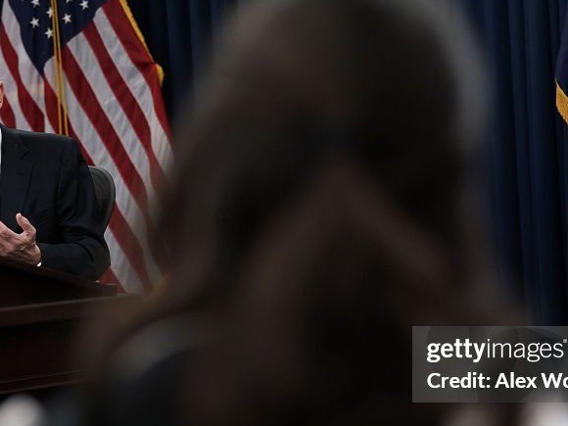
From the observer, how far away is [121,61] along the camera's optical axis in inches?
438

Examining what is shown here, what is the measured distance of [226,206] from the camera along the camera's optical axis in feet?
4.59

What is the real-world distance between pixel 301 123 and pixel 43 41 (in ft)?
33.5

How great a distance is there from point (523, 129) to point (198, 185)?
801cm

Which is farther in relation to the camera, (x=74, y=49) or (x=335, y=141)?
(x=74, y=49)

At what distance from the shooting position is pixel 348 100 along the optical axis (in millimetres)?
1383

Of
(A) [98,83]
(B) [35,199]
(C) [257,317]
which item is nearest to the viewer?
(C) [257,317]

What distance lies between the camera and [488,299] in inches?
55.6

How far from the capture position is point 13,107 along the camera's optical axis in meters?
11.5

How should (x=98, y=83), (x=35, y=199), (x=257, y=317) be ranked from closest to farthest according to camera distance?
(x=257, y=317), (x=35, y=199), (x=98, y=83)

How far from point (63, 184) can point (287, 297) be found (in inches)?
261

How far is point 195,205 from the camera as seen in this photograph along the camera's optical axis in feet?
4.69

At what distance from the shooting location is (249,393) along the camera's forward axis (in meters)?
1.38

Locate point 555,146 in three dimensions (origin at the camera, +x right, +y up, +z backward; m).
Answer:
(1.00, 0.24, -9.21)

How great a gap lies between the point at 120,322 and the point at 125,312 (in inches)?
1.3

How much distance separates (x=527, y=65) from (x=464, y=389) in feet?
25.9

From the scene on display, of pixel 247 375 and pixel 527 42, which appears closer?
pixel 247 375

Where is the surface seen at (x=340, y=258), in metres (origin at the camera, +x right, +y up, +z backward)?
(0.03, -0.02, -1.36)

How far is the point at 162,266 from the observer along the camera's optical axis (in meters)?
1.54

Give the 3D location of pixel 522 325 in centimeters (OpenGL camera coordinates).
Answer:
(15, -7, -159)

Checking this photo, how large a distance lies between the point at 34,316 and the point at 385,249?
5.22m

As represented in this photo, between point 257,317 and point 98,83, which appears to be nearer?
point 257,317

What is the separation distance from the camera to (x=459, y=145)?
140 cm
